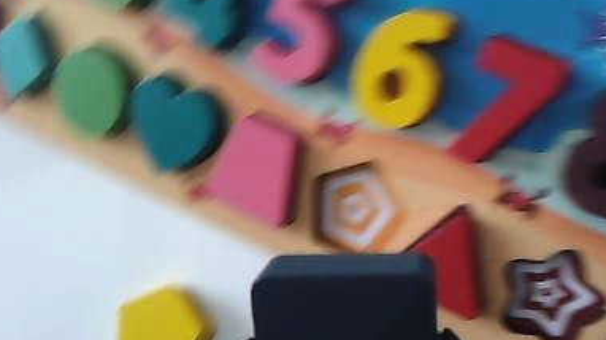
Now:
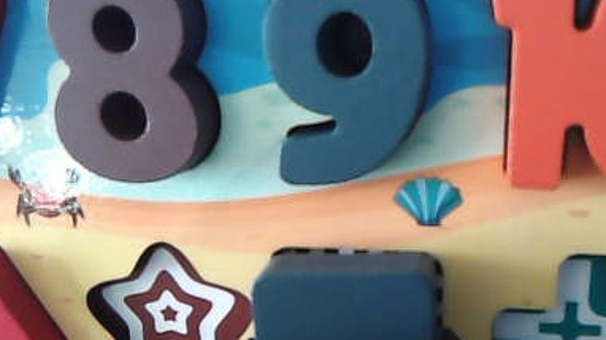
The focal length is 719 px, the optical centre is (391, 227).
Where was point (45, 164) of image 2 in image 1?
[529, 181]
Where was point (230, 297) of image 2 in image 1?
[594, 297]
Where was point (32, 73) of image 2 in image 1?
[552, 128]
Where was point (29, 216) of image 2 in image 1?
[500, 205]
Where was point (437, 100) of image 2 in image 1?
out of view
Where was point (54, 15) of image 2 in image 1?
[597, 109]
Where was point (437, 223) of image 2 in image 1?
out of view
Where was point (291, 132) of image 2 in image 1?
out of view
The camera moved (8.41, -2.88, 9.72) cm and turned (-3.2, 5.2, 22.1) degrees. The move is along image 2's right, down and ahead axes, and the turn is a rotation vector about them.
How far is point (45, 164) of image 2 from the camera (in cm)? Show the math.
In image 1: (529, 181)
Lens distortion: small
Without the rotation = (529, 181) rotated by (3.2, -5.2, -22.1) degrees = (430, 106)
Disparity in x = 430 - 45 = 385 px
Pixels from centre = 430 - 391 = 39 px
Depth = (focal length × move right - pixels from centre × move ahead) / disparity = (719 × 8.41 - 39 × 9.72) / 385 = (6046.79 - 379.08) / 385 = 5667.71 / 385 = 14.7 cm
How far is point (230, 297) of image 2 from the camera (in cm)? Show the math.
In image 1: (594, 297)
Lens distortion: small
Without the rotation = (594, 297) rotated by (3.2, -5.2, -22.1) degrees = (530, 189)
Disparity in x = 530 - 230 = 300 px
Pixels from centre = 530 - 391 = 139 px
Depth = (focal length × move right - pixels from centre × move ahead) / disparity = (719 × 8.41 - 139 × 9.72) / 300 = (6046.79 - 1351.08) / 300 = 4695.71 / 300 = 15.7 cm
